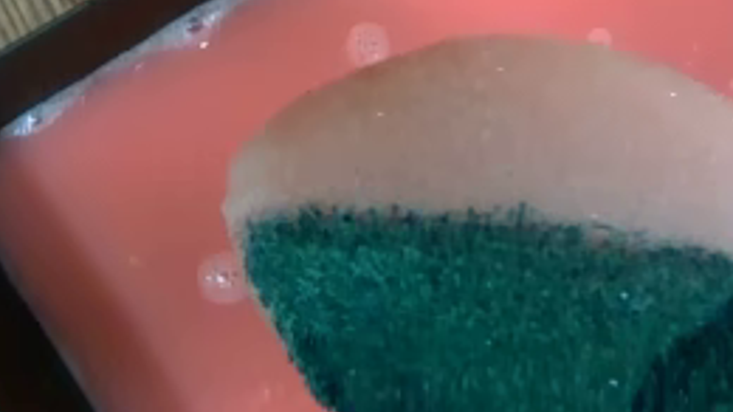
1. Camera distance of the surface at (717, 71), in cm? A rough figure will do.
25 cm
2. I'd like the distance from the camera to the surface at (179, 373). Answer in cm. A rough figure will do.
25 cm
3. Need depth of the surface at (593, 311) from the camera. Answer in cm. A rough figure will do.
7 cm
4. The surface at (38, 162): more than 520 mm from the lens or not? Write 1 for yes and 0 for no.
0
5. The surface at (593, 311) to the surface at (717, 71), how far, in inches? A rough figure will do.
8 in
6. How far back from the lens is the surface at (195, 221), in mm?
248 mm
